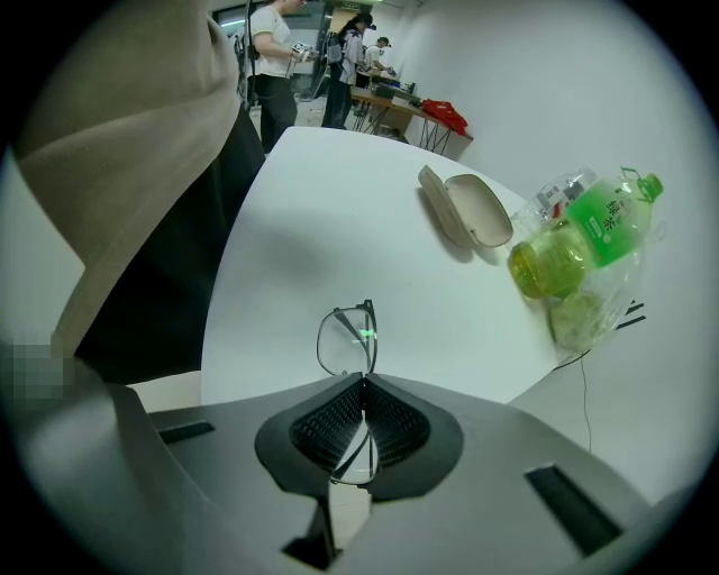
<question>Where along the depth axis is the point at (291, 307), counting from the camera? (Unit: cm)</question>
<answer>15.3 centimeters, roughly.</answer>
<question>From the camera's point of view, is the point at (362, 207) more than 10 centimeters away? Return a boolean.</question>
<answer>true</answer>
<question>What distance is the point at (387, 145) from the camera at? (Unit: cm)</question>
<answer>34.3 centimeters.</answer>
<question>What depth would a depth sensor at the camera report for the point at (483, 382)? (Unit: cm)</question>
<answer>Maybe 16.7 centimeters.</answer>
